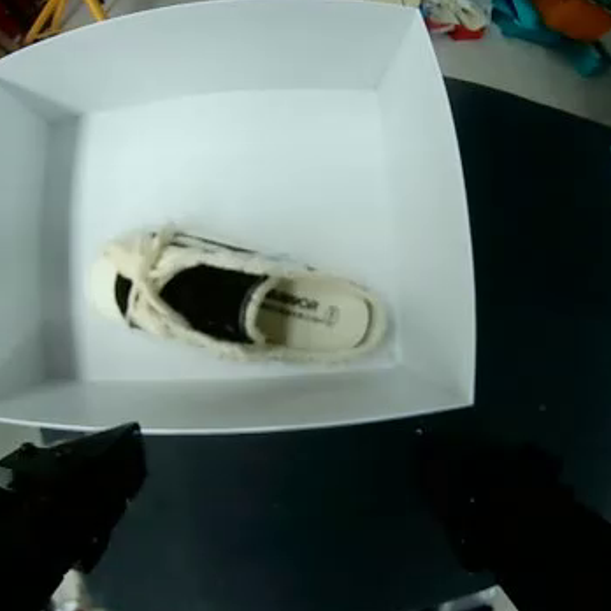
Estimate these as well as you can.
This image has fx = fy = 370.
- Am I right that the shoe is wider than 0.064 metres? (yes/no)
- Yes
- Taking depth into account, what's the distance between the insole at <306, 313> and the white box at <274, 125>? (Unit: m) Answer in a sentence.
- They're about 0.190 metres apart.
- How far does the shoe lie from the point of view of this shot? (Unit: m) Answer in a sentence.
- The depth is 0.275 metres.
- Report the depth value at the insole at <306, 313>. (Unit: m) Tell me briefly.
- Around 0.317 metres.
